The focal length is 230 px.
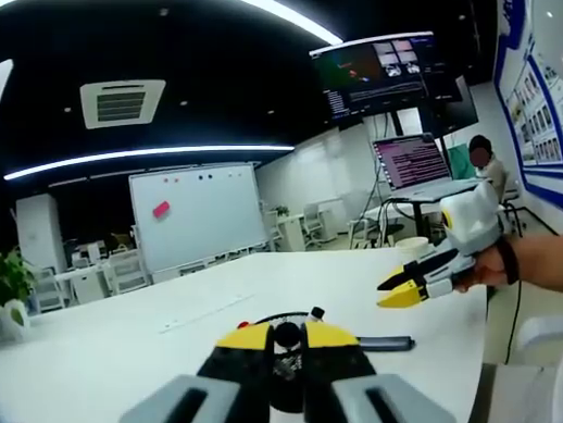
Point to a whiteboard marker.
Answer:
(287, 331)

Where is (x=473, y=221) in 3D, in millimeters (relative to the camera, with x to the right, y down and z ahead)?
(212, 11, 187)

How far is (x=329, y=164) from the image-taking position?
522.5 cm

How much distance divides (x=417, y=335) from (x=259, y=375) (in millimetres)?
303

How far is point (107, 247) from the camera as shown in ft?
14.276

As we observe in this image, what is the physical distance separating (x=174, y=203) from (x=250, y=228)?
1.823 feet

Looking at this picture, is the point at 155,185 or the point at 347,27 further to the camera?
the point at 347,27

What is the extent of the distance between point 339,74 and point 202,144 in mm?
3928

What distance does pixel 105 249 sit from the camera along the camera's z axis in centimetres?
429.0

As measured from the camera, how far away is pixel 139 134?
3044 millimetres

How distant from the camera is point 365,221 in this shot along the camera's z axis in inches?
88.76

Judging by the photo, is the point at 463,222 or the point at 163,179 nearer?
the point at 463,222

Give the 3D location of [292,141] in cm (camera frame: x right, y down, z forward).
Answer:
(29.5, -183.0, 581.6)

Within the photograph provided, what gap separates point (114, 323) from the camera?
0.499m

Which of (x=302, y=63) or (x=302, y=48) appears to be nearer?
(x=302, y=48)

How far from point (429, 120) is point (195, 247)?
6.174 feet

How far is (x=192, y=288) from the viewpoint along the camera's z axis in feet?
2.661

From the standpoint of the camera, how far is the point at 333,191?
516.9cm
